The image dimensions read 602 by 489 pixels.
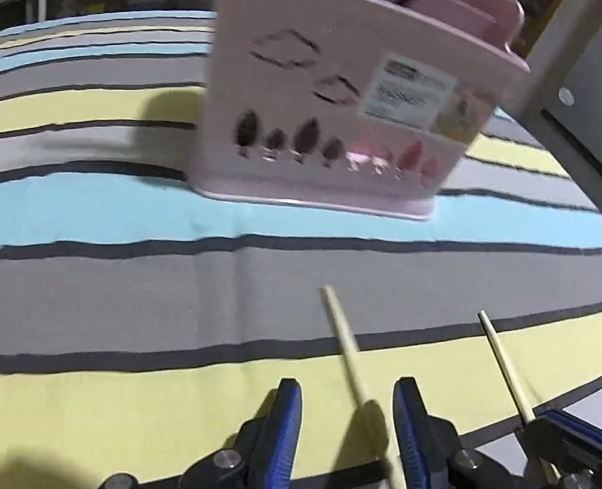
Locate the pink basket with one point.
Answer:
(351, 110)

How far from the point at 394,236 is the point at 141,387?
141mm

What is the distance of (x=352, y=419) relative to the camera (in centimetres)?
12.2

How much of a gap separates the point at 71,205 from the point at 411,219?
18.1 centimetres

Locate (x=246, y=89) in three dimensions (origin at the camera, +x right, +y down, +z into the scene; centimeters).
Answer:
(-2.4, -6.5, 14.4)

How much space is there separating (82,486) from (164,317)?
70 mm

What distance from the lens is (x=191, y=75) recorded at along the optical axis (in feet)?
0.841

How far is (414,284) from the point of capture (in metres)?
0.172

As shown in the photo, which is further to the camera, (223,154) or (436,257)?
(436,257)

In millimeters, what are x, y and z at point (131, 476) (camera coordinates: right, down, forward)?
(-42, 52, 67)

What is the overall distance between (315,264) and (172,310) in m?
0.066

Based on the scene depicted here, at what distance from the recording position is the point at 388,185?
19.3 centimetres

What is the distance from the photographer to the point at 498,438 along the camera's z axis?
0.127 metres

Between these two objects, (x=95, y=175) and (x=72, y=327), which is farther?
(x=95, y=175)

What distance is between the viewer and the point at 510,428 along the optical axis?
0.429ft

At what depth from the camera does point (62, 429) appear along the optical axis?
93 mm

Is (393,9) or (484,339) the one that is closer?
(393,9)

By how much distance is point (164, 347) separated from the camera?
4.84 inches

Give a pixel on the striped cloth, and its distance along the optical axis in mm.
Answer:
(52, 254), 134 mm
